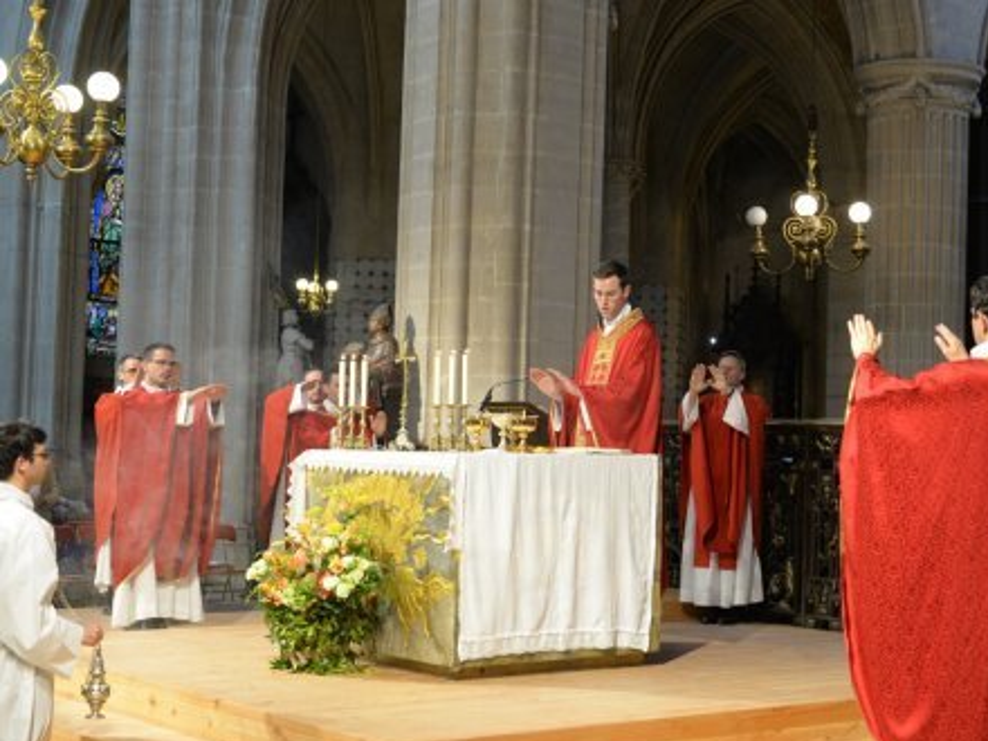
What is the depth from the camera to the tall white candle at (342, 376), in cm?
827.0
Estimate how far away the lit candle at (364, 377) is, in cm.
820.3
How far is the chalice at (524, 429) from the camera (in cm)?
785.2
